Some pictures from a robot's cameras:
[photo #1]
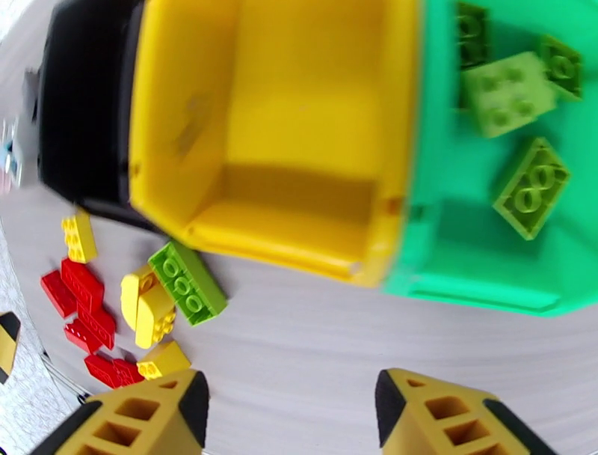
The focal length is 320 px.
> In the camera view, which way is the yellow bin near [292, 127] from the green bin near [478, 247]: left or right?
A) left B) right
A)
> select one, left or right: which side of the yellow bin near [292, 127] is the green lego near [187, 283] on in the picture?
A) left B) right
A)
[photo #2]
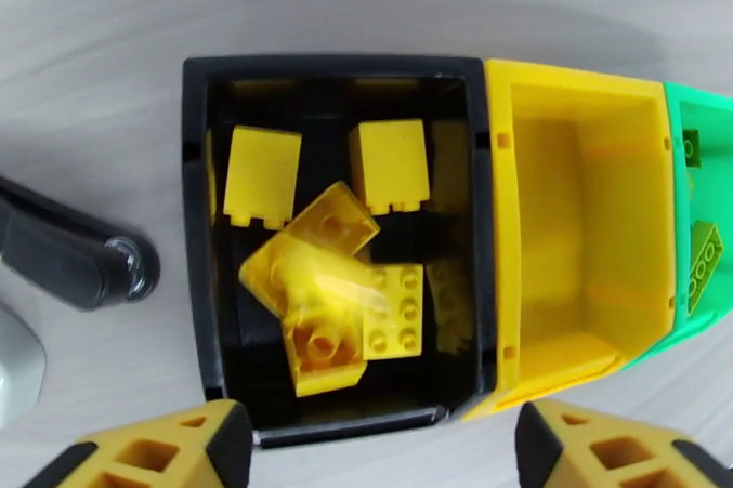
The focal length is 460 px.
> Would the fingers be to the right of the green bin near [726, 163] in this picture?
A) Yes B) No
B)
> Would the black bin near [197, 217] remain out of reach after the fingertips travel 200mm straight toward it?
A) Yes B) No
B)
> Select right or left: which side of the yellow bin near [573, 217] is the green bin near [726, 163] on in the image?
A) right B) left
A)
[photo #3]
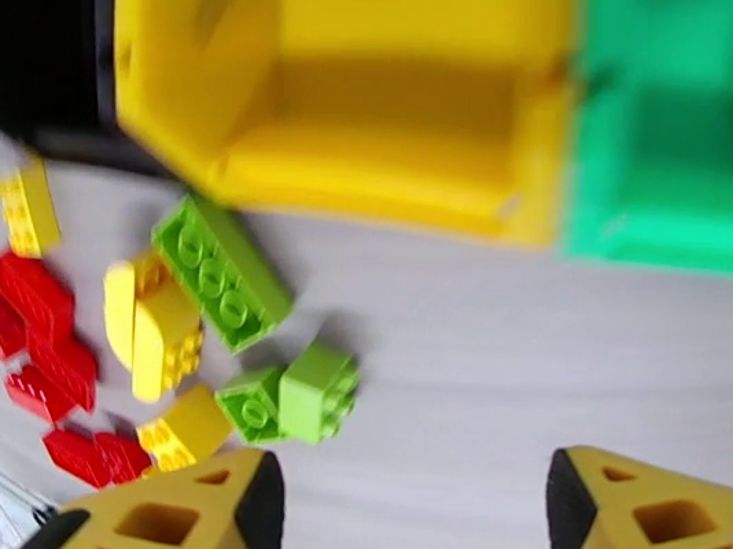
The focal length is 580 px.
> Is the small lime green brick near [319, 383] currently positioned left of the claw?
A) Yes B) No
A)
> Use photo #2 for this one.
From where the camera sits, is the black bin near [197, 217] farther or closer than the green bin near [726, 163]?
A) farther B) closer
B)
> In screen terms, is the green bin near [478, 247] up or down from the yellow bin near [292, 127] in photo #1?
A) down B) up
A)
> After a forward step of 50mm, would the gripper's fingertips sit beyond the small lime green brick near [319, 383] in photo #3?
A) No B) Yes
A)
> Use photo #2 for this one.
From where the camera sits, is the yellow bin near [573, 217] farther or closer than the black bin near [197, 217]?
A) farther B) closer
A)
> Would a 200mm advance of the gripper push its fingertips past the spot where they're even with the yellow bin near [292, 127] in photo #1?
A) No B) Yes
B)
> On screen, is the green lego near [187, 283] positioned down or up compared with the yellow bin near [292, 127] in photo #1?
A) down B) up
A)
